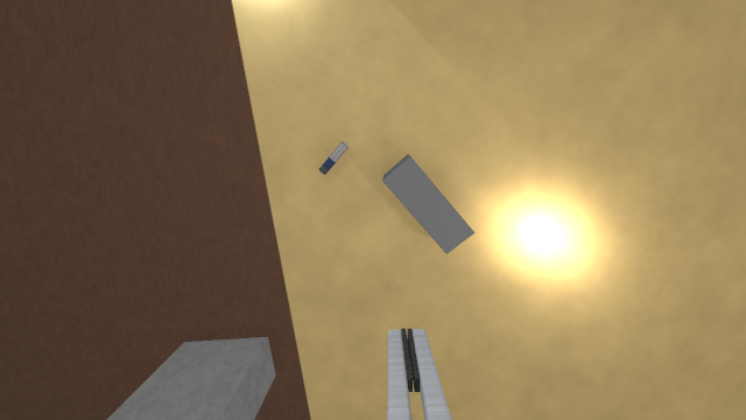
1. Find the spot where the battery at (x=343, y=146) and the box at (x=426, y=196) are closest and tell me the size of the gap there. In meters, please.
approx. 0.053 metres
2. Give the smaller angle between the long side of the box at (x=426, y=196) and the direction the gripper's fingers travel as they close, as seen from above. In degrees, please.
approx. 51 deg
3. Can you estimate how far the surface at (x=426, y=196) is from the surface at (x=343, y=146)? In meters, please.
approx. 0.114 metres
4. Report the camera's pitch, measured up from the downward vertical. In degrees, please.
approx. 14 deg
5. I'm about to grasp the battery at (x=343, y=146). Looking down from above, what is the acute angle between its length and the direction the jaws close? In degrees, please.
approx. 46 deg
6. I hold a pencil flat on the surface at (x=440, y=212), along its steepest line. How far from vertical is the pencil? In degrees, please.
approx. 90 deg
